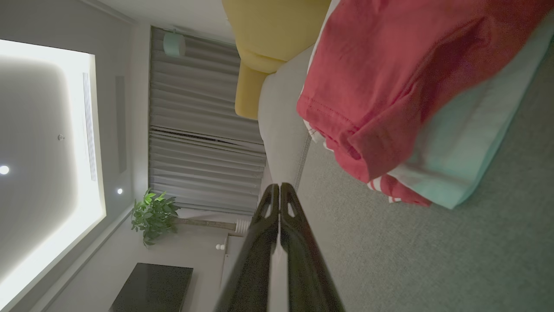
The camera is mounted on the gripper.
Of the spot at pixel (109, 258) and the spot at pixel (219, 159), the camera is closer to the spot at pixel (109, 258).
The camera is separated from the spot at pixel (210, 129) by 3.6 m.
The camera sees the spot at pixel (46, 278) at a depth of 2.2 m.
The depth of the spot at pixel (461, 171) is 0.1 m.
Looking through the camera, the spot at pixel (191, 226) is about 3.6 m away.
The direct distance between the spot at pixel (219, 159) and the spot at pixel (210, 129) works out to 0.5 m.
